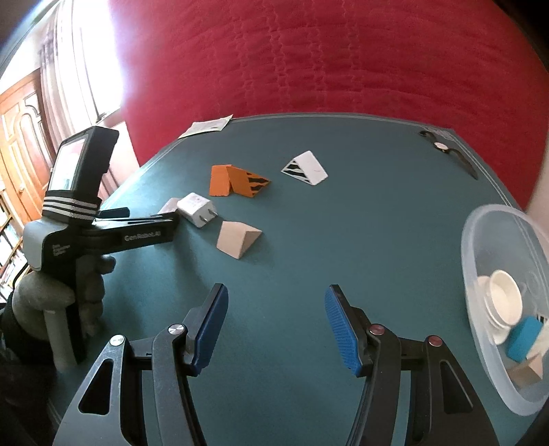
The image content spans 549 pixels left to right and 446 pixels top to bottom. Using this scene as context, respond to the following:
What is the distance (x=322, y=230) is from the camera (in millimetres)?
194

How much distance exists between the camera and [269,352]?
124mm

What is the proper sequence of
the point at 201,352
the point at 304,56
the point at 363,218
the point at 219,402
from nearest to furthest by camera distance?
the point at 201,352, the point at 219,402, the point at 363,218, the point at 304,56

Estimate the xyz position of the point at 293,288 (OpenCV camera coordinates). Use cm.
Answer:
(1.3, 4.2, 15.7)

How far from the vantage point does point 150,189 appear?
318 mm

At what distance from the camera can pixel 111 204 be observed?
0.317 m

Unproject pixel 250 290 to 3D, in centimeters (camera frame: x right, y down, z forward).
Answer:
(-2.0, 4.5, 16.0)

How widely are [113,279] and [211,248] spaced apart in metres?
0.129

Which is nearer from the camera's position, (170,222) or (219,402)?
(219,402)

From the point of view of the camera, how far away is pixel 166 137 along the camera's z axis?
0.661 m

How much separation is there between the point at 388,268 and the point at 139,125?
3.105 feet

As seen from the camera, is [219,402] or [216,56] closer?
[219,402]

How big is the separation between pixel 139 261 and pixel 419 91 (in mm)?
660

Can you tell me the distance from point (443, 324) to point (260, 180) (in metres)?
0.237

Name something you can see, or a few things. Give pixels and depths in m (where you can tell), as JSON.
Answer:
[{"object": "wristwatch", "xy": [442, 146], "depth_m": 0.283}, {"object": "clear plastic bowl", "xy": [480, 240]}, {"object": "adapter", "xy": [197, 208], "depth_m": 0.211}]

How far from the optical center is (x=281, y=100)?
492 millimetres

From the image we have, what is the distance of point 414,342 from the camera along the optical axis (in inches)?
2.62

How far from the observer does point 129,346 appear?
0.204 feet
